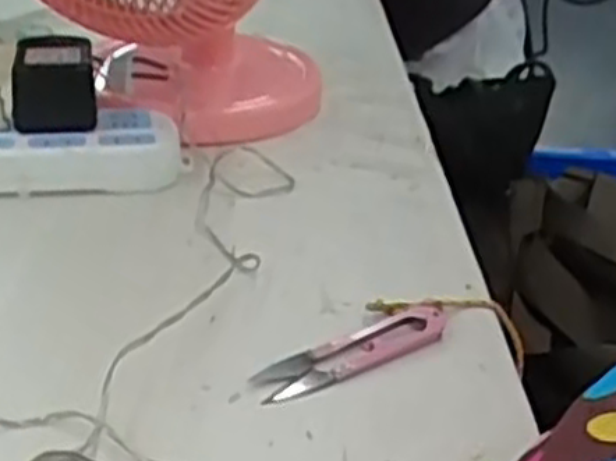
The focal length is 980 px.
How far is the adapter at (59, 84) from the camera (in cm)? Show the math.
Endpoints: (54, 35), (54, 133)
Physical span ≈ 6.2 cm
Span in pixels = 133 - 35 = 98 px
Depth = focal length × physical span / span in pixels = 980 × 6.2 / 98 = 62.0 cm
